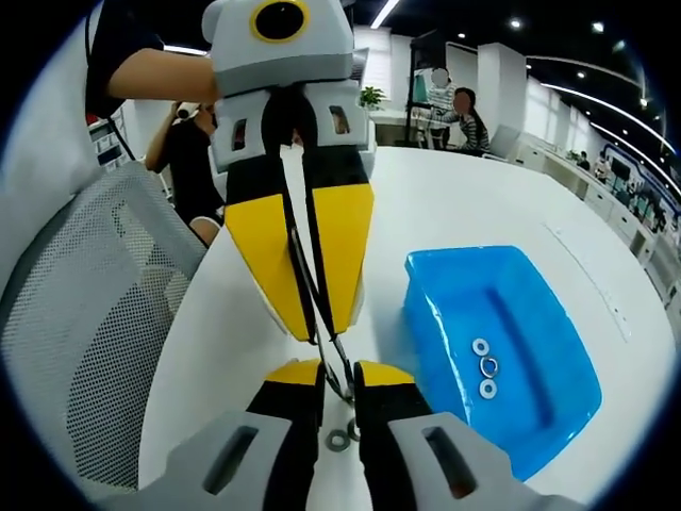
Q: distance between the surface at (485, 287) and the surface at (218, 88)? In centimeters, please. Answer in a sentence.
The estimated distance from the surface at (218, 88) to the surface at (485, 287) is 26.2 cm.
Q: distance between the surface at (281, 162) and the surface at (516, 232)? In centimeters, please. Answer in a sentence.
The estimated distance from the surface at (516, 232) to the surface at (281, 162) is 35.9 cm.
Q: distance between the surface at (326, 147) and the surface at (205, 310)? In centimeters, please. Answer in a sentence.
The estimated distance from the surface at (205, 310) to the surface at (326, 147) is 18.0 cm.
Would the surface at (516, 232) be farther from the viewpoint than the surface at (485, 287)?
yep
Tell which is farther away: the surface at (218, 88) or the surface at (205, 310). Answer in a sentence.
Out of the surface at (218, 88) and the surface at (205, 310), the one further from the camera is the surface at (205, 310).
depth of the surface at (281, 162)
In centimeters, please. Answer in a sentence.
The surface at (281, 162) has a depth from the camera of 7.6 cm.
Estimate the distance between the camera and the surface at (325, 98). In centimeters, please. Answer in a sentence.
From the viewpoint of this photo, the surface at (325, 98) is 9.2 cm away.
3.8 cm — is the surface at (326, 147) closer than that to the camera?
nope
